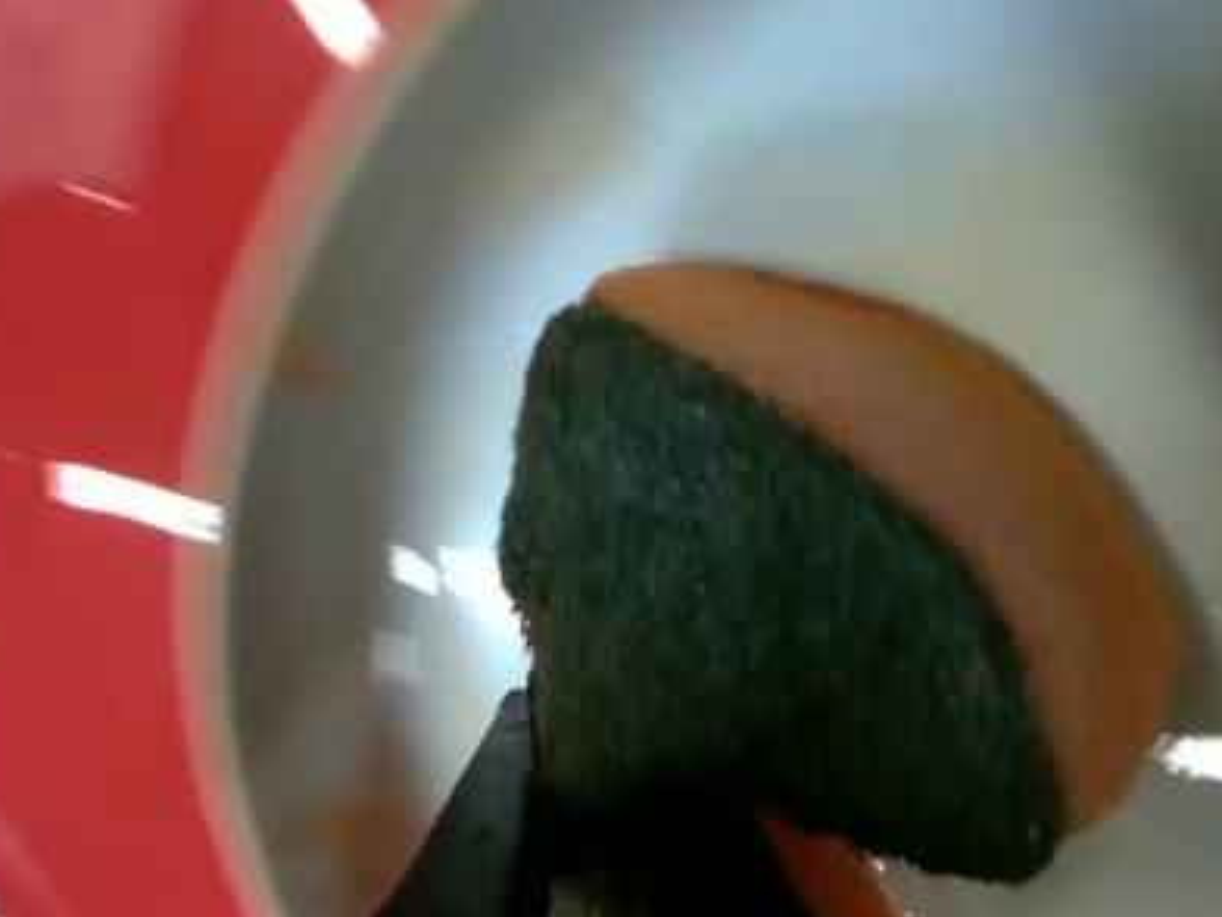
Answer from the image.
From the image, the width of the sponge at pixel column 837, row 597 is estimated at 43 millimeters.
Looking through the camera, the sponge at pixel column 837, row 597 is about 79 millimeters away.
